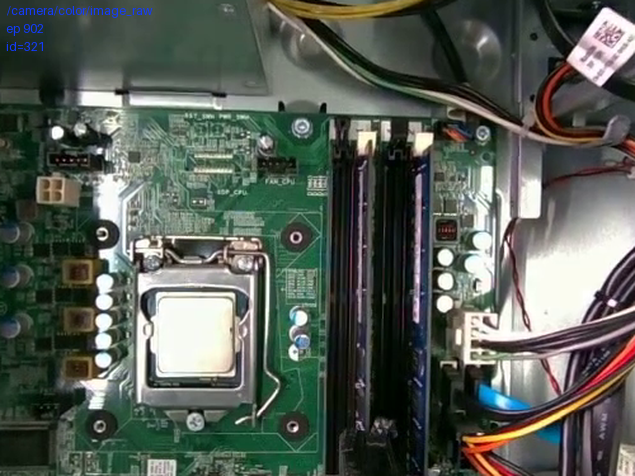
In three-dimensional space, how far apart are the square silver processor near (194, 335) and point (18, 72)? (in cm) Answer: 11.7
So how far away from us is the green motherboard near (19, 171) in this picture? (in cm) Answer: 19.8
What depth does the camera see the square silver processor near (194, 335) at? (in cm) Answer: 19.3
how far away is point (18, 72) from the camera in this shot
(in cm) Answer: 19.0
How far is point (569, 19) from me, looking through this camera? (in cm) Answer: 21.0
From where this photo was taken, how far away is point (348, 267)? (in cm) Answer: 19.7
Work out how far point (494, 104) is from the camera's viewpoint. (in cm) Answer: 19.3
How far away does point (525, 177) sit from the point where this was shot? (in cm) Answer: 20.8
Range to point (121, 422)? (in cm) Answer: 19.7
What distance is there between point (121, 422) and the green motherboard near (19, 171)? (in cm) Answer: 10.5
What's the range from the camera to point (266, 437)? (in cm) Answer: 19.8
